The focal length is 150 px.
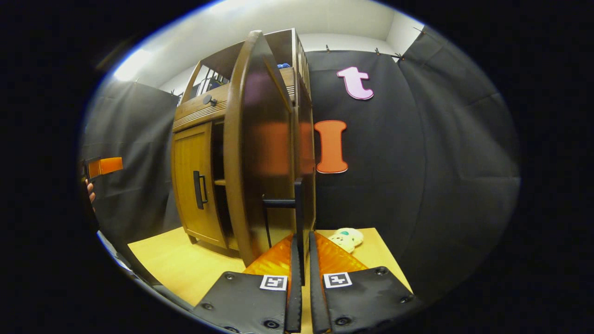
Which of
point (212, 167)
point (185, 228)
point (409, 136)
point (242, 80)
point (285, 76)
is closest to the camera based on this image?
point (242, 80)

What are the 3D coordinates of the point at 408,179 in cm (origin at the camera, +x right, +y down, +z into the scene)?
(54.2, 4.8, 58.6)

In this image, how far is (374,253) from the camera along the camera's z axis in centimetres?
46.0

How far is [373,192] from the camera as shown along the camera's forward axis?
2.184 feet

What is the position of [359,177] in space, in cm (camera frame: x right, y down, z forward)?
(30.0, 4.0, 68.3)

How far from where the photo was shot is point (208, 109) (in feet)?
1.255

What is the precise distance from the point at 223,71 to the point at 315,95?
60.5cm

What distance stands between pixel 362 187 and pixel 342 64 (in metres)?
0.817

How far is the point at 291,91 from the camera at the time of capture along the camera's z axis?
1.099 feet

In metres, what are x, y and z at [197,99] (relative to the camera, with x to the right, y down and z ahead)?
(-0.367, -0.298, 0.393)

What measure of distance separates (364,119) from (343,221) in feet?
1.992

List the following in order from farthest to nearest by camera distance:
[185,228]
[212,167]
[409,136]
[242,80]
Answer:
[409,136] > [185,228] > [212,167] > [242,80]

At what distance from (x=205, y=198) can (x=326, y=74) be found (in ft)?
2.964

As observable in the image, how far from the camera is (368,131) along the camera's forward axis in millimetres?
649

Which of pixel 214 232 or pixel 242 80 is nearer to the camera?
pixel 242 80

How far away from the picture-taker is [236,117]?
108 millimetres

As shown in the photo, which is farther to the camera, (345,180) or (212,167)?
(345,180)

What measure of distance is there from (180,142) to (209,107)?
0.727 ft

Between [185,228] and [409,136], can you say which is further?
[409,136]

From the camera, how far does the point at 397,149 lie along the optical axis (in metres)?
0.606

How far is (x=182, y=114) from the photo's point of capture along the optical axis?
1.361ft

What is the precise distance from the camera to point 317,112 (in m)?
0.703

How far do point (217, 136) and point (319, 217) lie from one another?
2.144ft
